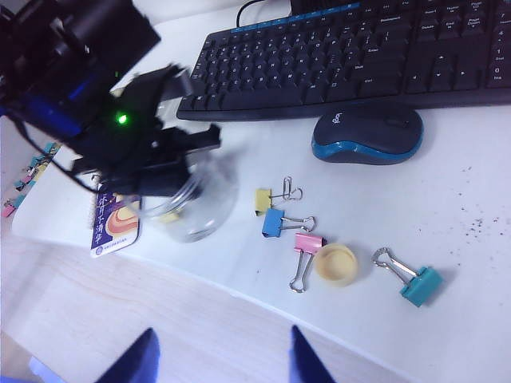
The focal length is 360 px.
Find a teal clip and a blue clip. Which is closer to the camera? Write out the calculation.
Teal clip: pixel (425, 282), depth ≈ 24.5 cm
Blue clip: pixel (272, 227), depth ≈ 33.3 cm
Compare the depths: 24.5 < 33.3
Closer to the camera: teal clip
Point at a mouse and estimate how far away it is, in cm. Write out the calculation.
Location: (371, 133)
Opposite edges: (313, 133), (422, 133)
Size in pixels = 422 − 313 = 109 px
Physical size ≈ 9.3 cm
Depth = focal length × physical size ÷ size in pixels = 360 × 9.3 ÷ 109 = 30.7 cm
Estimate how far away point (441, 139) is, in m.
0.31
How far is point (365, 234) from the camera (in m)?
0.30
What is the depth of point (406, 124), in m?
0.31
